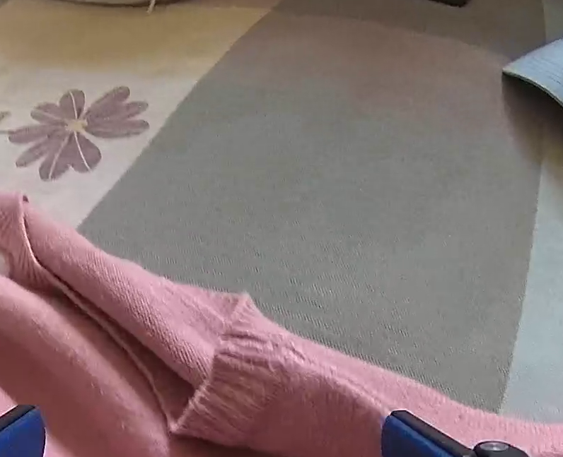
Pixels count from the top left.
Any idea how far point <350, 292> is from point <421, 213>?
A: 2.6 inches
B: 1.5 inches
A

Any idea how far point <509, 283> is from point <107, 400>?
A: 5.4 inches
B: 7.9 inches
B

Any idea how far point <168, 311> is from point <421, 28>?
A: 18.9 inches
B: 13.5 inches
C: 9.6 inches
B

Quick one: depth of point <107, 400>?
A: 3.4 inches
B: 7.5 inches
B

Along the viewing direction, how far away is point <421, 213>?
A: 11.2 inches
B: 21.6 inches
A

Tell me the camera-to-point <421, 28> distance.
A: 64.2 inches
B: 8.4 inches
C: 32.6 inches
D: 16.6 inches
D

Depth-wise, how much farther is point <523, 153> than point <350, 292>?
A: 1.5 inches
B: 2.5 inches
B

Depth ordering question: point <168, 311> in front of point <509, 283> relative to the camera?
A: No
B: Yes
B

